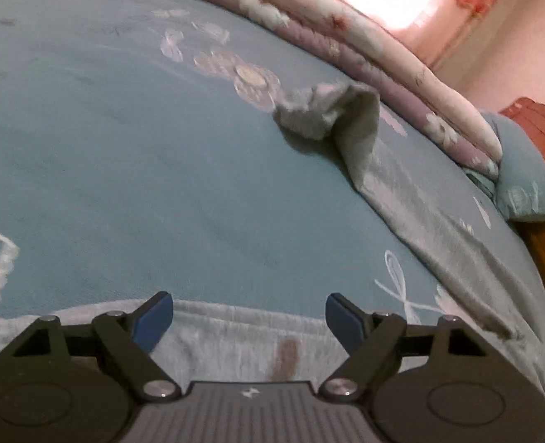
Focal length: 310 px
how far away is the spot at pixel <318, 186> from the camera in this shot
Roughly is fine. Use a full sentence.
Answer: The spot at pixel <318, 186> lies at roughly 13 inches from the camera.
Tell me the distance from the camera to the spot at pixel <341, 166>. Roughly is fine. Use a full sentence.
Answer: The range from the camera to the spot at pixel <341, 166> is 15 inches.
How far away from the viewer does the spot at pixel <425, 184> sit? Roughly is fine. Use a full sentence.
Answer: The spot at pixel <425, 184> is at a depth of 22 inches.
the spot at pixel <457, 366> vs the spot at pixel <441, 282>, which is further away
Use a full sentence.
Answer: Of the spot at pixel <457, 366> and the spot at pixel <441, 282>, the more distant from the viewpoint is the spot at pixel <441, 282>.
Which is nearer in depth, the spot at pixel <404, 127> or the spot at pixel <456, 126>? Use a full sentence.
Answer: Between the spot at pixel <404, 127> and the spot at pixel <456, 126>, the lens is nearest to the spot at pixel <404, 127>.
The spot at pixel <318, 186> is how far from the spot at pixel <425, 184>? Roughly is fine. Use a full sentence.
Answer: Taking depth into account, the spot at pixel <425, 184> and the spot at pixel <318, 186> are 14 inches apart.
